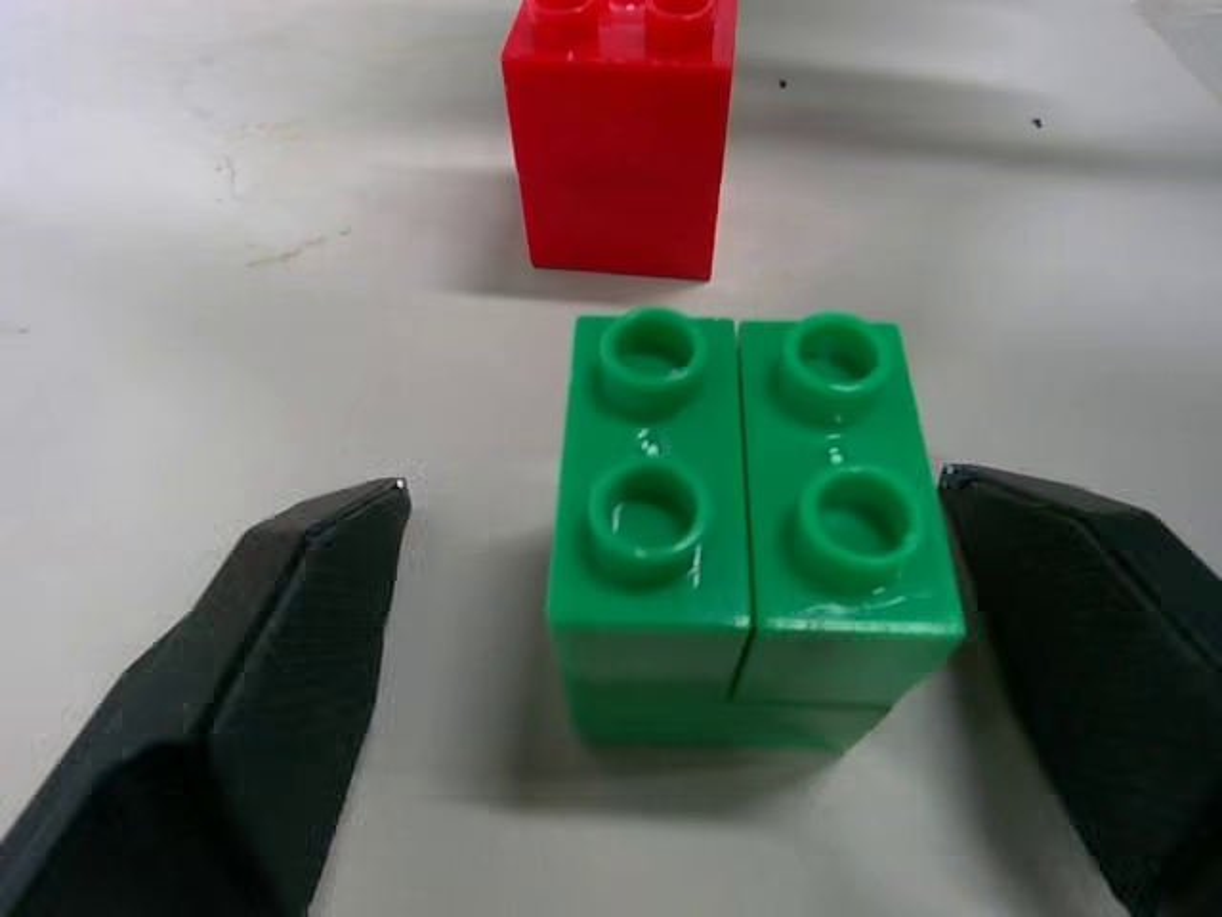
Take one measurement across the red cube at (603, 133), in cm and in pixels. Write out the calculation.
True size: about 3.0 cm
Edge pixels: (510, 127), (725, 141)
Apparent size = sqrt((725 - 510)^2 + (141 - 127)^2) = 215 px
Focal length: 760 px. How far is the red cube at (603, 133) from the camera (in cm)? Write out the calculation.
Depth = focal length * true size / apparent size = 760 * 3.0 / 215 = 10.6 cm
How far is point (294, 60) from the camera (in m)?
0.17
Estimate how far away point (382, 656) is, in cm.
9.2
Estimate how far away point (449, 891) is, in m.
0.08
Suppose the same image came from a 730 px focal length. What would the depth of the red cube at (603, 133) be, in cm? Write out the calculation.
Depth = focal length * true size / apparent size = 730 * 3.0 / 215 = 10.2 cm
